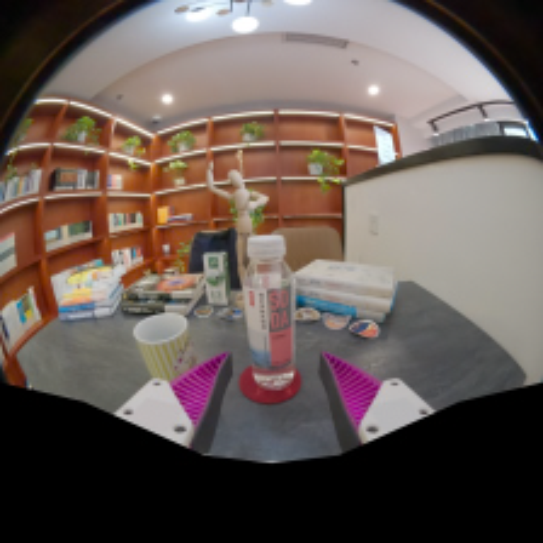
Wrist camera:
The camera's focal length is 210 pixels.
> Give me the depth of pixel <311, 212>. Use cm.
249.0 cm
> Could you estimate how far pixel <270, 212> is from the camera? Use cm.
250.1 cm
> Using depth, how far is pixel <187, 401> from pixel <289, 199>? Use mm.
2556 mm
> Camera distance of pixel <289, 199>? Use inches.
96.7 in
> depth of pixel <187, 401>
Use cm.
8.2 cm
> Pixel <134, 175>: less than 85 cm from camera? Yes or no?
no
